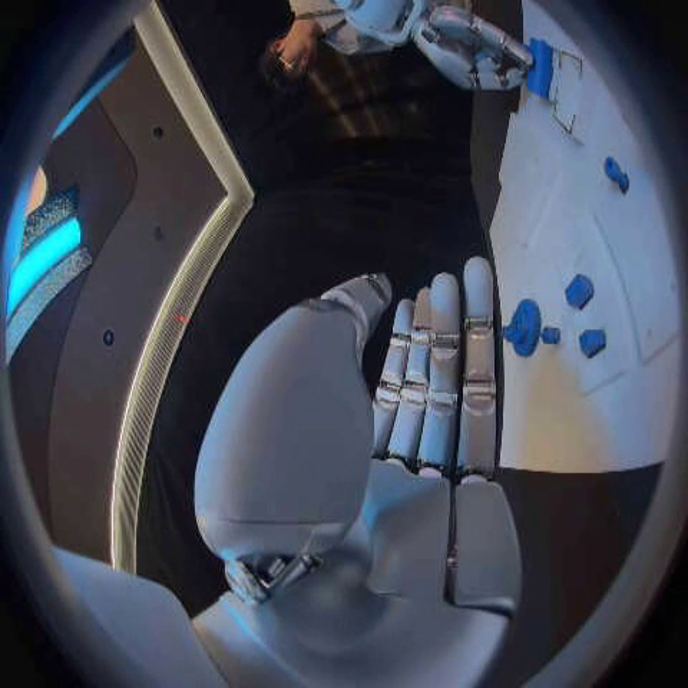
the spot at pixel (506, 232) observed depth: 9 in
the spot at pixel (459, 199) depth (from camera): 31 in
Distance (the spot at pixel (413, 164), the spot at pixel (506, 232)): 39 in
viewer distance to the spot at pixel (499, 443): 9 in
Distance (the spot at pixel (499, 443), the spot at pixel (350, 159)): 53 in
distance from camera to the spot at pixel (350, 159): 41 in
the spot at pixel (413, 164) z distance from camera: 37 in
the spot at pixel (217, 152) observed depth: 36 in
